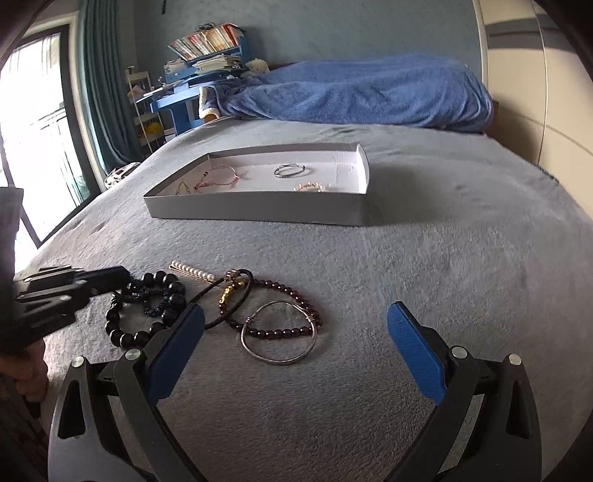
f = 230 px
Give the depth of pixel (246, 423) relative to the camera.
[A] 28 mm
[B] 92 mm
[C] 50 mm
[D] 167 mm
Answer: [B] 92 mm
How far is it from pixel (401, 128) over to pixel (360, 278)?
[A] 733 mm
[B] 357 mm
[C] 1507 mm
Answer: [A] 733 mm
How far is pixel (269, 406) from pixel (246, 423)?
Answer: 17 mm
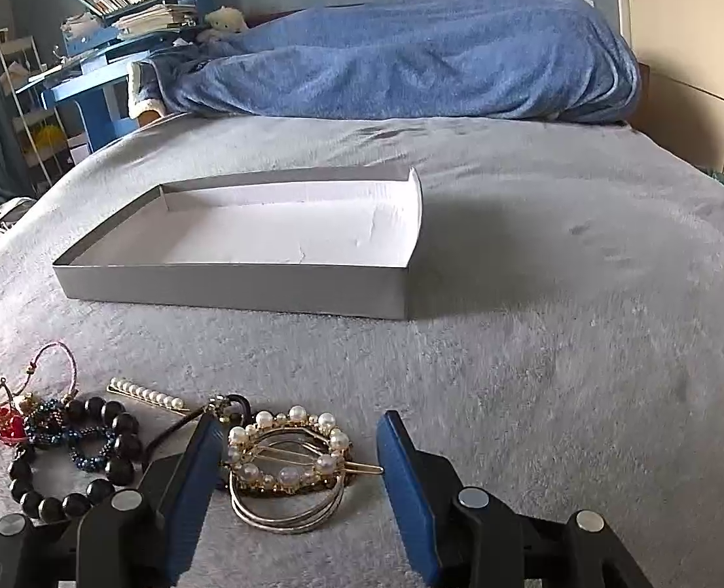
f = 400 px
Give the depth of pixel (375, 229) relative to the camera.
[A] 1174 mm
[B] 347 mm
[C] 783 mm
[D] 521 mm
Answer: [B] 347 mm
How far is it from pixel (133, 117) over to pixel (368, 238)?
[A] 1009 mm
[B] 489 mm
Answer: [A] 1009 mm
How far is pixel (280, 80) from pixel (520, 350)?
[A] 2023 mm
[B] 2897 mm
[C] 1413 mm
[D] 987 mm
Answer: [D] 987 mm
